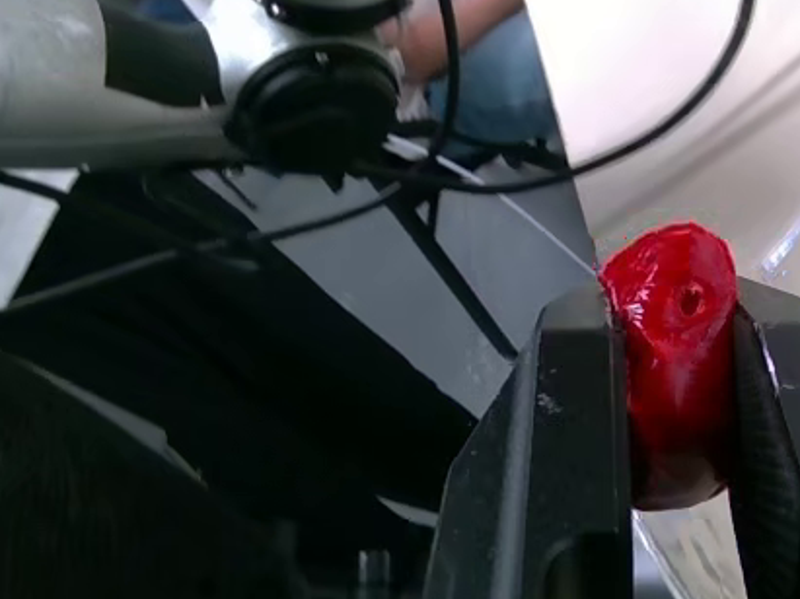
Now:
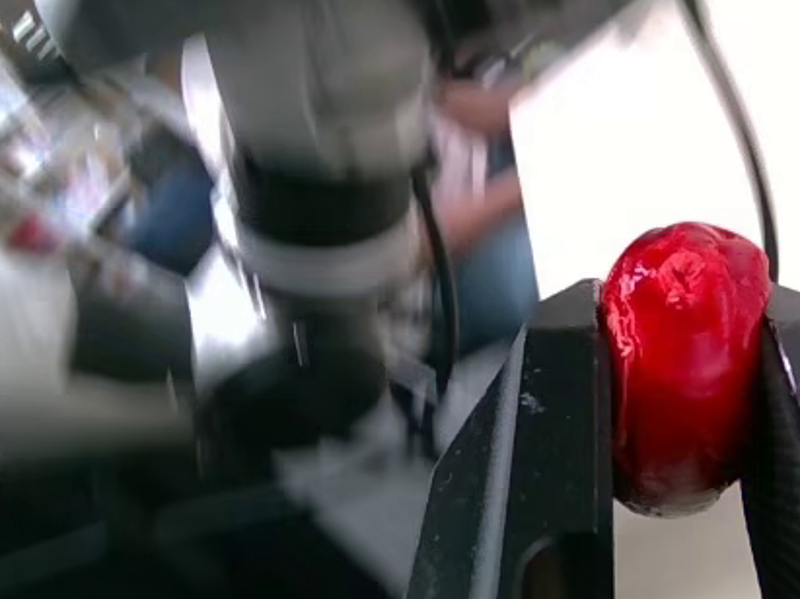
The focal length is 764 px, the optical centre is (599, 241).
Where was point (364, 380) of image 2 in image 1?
[378, 94]
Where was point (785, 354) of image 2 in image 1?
on the gripper
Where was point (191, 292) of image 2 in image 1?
[201, 23]
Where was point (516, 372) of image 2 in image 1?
on the gripper
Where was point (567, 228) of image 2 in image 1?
out of view
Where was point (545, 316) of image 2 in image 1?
on the gripper
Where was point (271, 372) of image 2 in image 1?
[289, 87]
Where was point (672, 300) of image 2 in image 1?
moved
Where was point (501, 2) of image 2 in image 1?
out of view
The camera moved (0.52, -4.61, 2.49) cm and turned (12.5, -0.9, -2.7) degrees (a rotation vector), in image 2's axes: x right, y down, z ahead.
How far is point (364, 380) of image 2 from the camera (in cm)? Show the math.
Match in image 1: (378, 94)
Lens distortion: small
Without the rotation = (378, 94) rotated by (-12.5, 0.9, 2.7) degrees = (398, 253)
Disparity in y = 253 - 380 = -127 px
Pixels from centre = 253 - 241 = 12 px
Depth = (focal length · move down - pixels from centre · move ahead) / disparity = (764 · (-4.61) - 12 · 2.49) / (-127) = (-3522.04 - 29.88) / (-127) = -3551.92 / (-127) = 28.0 cm
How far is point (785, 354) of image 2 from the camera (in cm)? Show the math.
Match in image 1: it moves with the camera, so can't triangulate
Depth ≈ 7.3 cm
